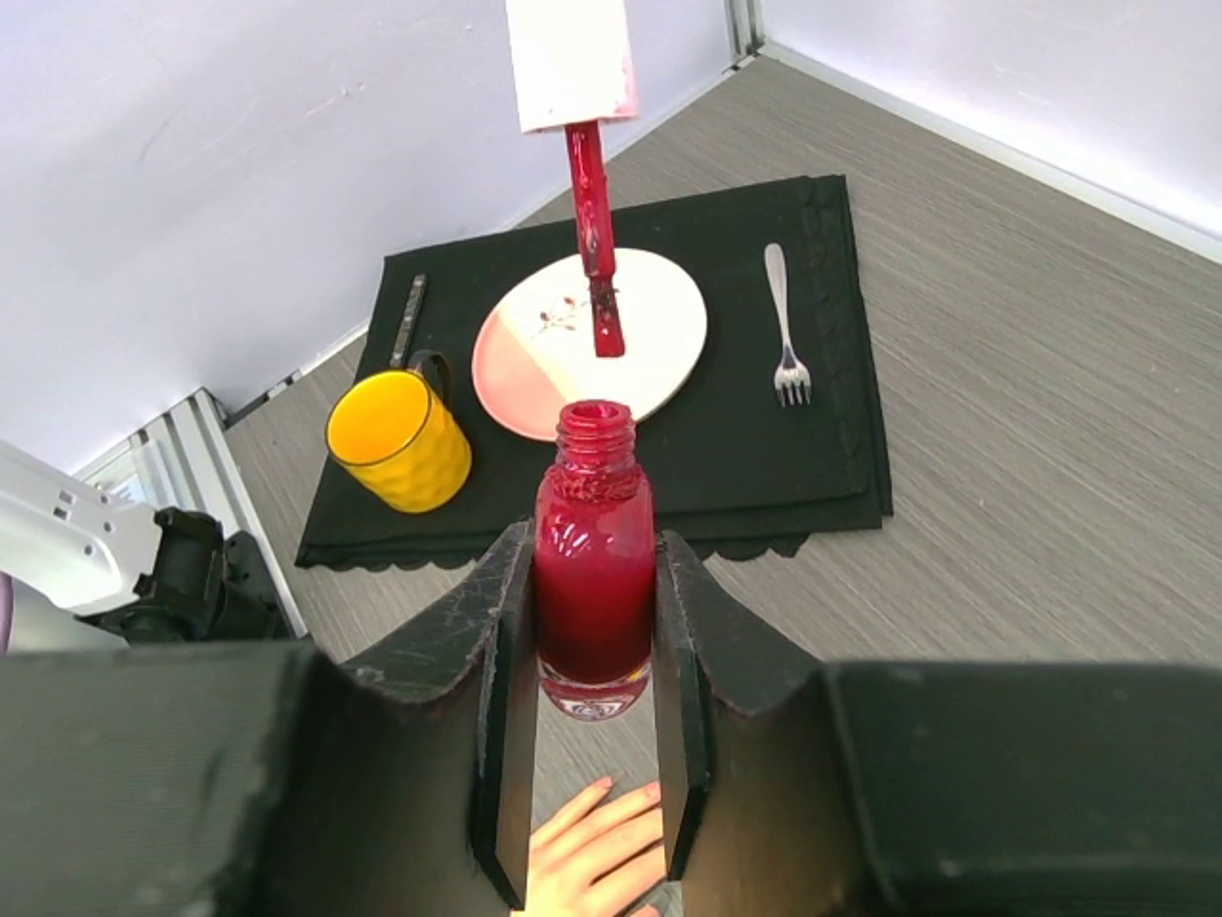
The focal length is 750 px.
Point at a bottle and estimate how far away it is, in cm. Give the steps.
Position in the image: (596, 495)
Opposite edges: (533, 560), (653, 560)
Size in the image = 653 - 533 = 120 px
Real size: about 1.9 cm
Depth = focal length * real size / size in the image = 750 * 1.9 / 120 = 11.9 cm
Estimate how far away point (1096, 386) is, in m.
0.52
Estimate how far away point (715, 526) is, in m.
0.53
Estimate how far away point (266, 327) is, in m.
0.78
